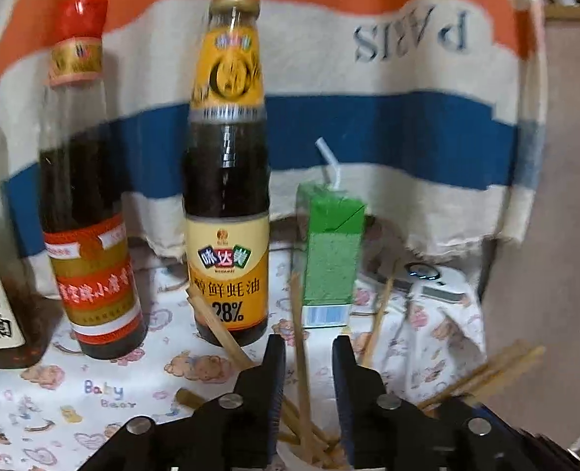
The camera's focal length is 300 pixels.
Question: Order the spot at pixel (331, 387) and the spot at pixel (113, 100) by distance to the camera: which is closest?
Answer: spot at pixel (113, 100)

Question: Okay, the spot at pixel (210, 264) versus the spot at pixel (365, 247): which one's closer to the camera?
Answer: spot at pixel (210, 264)

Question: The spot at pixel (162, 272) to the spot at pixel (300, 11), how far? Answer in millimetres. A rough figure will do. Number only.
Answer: 261

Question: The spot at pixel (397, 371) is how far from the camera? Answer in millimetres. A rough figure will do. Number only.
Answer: 283

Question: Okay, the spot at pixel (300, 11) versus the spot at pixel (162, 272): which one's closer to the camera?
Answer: spot at pixel (300, 11)

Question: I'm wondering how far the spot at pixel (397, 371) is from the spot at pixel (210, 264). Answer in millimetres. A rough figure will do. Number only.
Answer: 228

